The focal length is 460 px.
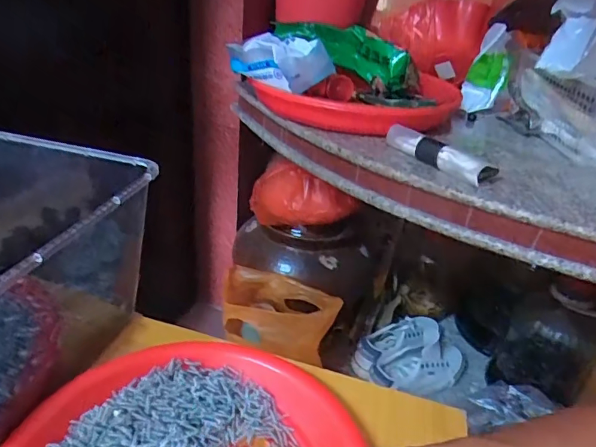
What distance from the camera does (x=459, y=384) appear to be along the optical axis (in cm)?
96.3

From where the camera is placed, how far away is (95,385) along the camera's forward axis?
1.106ft

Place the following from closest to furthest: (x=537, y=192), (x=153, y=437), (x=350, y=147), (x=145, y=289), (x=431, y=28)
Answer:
(x=153, y=437) < (x=537, y=192) < (x=350, y=147) < (x=431, y=28) < (x=145, y=289)

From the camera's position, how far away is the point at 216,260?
1.14m

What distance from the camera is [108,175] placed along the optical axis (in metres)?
0.41

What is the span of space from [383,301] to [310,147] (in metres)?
0.53

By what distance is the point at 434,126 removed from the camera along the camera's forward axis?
2.287ft

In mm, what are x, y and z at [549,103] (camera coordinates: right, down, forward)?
(403, -192, 740)

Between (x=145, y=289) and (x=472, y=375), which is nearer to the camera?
(x=472, y=375)

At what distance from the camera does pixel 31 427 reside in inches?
11.80

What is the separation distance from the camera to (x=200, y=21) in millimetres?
817

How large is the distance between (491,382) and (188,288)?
0.72 m

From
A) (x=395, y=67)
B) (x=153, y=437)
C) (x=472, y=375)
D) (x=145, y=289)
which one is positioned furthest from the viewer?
(x=145, y=289)

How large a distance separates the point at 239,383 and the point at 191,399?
0.04 meters

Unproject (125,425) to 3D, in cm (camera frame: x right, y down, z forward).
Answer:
(-11.6, 13.6, 31.1)

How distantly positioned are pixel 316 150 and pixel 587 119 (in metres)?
0.37

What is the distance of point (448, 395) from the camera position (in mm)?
955

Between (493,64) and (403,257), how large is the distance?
16.76 inches

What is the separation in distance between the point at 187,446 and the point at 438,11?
2.441 ft

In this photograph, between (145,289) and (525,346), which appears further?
(145,289)

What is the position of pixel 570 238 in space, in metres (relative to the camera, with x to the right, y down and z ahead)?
(0.297, 0.017, 0.503)

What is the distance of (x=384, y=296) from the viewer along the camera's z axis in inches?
42.34

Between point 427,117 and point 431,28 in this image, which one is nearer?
point 427,117
